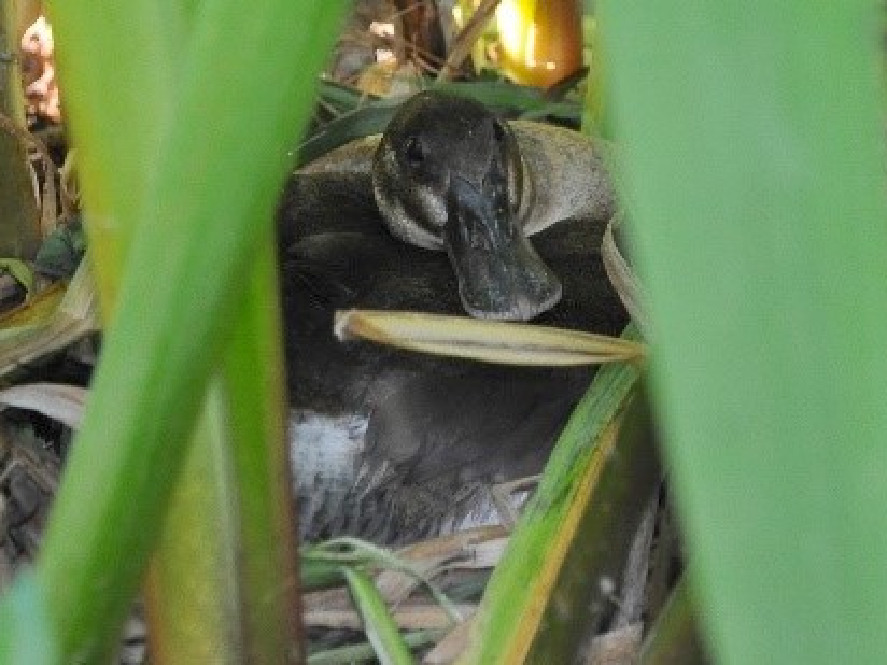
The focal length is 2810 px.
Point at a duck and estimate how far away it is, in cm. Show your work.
Position in the image: (442, 261)
Edges: (369, 536), (494, 115)
Size in pixels = sqrt((494 - 369)^2 + (536 - 115)^2) = 439 px
Real size: about 15.0 cm
Depth = focal length * real size / size in pixels = 2810 * 15.0 / 439 = 96.0 cm
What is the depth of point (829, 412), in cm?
49.8
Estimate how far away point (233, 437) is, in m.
0.65
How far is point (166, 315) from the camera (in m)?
0.58
